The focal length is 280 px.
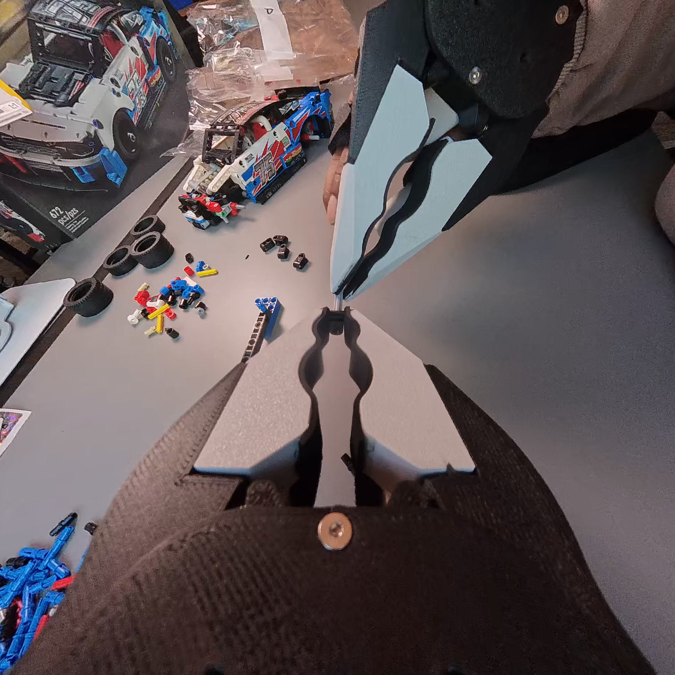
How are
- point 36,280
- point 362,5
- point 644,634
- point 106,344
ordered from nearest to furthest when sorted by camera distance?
1. point 644,634
2. point 106,344
3. point 36,280
4. point 362,5

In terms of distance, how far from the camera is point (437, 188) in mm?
142

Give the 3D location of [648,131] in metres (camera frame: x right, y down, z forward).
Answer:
(0.272, -0.181, 0.248)

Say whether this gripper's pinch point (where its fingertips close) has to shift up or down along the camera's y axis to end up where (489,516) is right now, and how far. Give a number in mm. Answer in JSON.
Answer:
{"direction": "down", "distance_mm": 50}

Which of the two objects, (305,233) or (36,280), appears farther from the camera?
(36,280)

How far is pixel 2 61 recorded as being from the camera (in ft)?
1.147

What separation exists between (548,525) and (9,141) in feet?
2.111

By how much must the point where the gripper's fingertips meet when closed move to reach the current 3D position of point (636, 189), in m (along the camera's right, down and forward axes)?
(0.232, -0.100, 0.067)

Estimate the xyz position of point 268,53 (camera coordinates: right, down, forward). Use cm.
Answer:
(-10.1, -41.6, 41.6)

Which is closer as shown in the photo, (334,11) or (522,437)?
(522,437)

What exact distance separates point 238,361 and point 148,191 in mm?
442

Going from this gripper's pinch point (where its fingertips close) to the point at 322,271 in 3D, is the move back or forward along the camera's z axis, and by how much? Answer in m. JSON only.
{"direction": "forward", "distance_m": 0.114}

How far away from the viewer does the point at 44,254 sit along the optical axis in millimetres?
1984

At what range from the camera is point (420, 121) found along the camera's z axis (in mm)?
128

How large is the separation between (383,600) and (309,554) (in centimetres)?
1.3

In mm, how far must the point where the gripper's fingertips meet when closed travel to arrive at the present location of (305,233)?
184

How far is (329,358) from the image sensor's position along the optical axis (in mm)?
213

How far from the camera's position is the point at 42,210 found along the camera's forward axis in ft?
1.379

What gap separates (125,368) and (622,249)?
414mm

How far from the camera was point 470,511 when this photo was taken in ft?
0.186

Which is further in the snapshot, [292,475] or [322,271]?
[322,271]

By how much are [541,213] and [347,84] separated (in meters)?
0.456

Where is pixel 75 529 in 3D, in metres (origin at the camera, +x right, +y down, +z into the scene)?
(-0.180, 0.132, 0.194)

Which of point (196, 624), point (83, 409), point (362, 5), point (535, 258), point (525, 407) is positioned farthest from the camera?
point (362, 5)

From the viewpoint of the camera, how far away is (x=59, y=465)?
227 mm

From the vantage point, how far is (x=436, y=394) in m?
0.084

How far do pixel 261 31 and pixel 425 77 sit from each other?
46.8 centimetres
